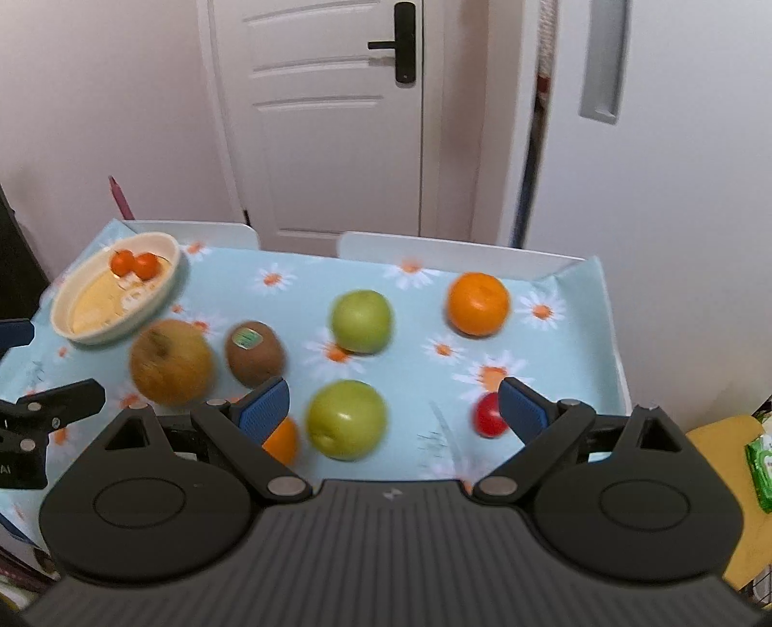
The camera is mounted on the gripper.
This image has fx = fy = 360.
If the arm swaps the places of the tomato at (x=121, y=264) and the small red fruit at (x=489, y=423), which way does the small red fruit at (x=489, y=423) travel in the image, left or right?
Answer:
left
Should a centred tool travel towards or away from the left side of the frame to grab the tomato at (x=121, y=264)?
Answer:
towards
Suppose the image is rotated so its left edge becomes the top edge. Would the green apple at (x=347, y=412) be above or below the small red fruit at (x=489, y=423)?
Answer:
above
